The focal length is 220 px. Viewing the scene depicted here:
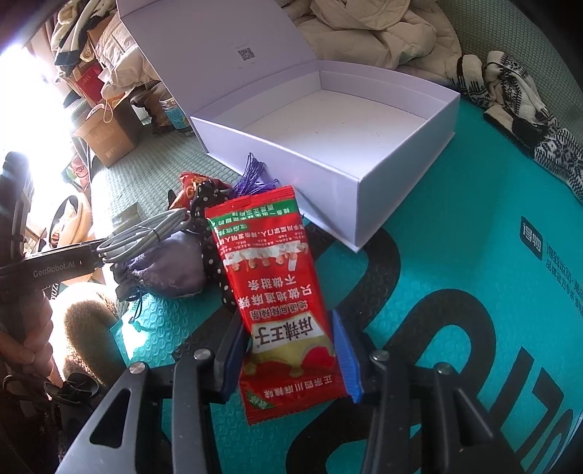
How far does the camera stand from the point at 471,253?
12.6 cm

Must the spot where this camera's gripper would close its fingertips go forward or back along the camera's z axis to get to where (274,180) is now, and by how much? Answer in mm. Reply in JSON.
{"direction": "forward", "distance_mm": 27}

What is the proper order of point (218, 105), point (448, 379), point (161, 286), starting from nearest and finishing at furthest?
point (448, 379)
point (161, 286)
point (218, 105)

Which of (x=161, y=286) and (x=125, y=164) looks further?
(x=125, y=164)

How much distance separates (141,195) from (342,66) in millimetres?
320

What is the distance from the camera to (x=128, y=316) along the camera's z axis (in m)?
0.144

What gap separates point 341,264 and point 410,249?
0.168 ft

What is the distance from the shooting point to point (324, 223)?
0.144 m

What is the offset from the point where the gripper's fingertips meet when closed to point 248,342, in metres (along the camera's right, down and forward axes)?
(-0.022, 0.008, -0.031)

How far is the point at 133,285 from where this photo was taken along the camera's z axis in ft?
0.394

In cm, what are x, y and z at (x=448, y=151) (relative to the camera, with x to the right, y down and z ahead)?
(17.0, -10.4, 18.0)

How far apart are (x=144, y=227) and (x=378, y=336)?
0.520 feet

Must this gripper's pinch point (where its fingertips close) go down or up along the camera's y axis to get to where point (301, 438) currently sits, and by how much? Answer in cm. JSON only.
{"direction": "down", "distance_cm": 6.9}

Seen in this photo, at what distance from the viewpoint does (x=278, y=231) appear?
0.108 m

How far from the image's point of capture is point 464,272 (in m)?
0.121

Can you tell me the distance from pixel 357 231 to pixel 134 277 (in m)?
0.144

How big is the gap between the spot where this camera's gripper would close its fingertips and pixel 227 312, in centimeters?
4.3

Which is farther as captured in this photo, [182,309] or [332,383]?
[182,309]

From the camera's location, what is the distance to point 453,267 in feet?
0.408

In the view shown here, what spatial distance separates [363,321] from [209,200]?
12.5cm

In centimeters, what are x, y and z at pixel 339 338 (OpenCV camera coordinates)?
(2.2, 4.2, 9.6)

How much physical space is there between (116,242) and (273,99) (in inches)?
9.78

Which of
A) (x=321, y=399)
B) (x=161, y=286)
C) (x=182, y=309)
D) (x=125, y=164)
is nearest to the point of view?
(x=321, y=399)

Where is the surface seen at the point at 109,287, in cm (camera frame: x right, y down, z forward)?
(-18.5, 4.0, 16.8)

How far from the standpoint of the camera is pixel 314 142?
20.8cm

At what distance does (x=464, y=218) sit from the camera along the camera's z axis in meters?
0.140

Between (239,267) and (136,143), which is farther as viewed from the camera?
(136,143)
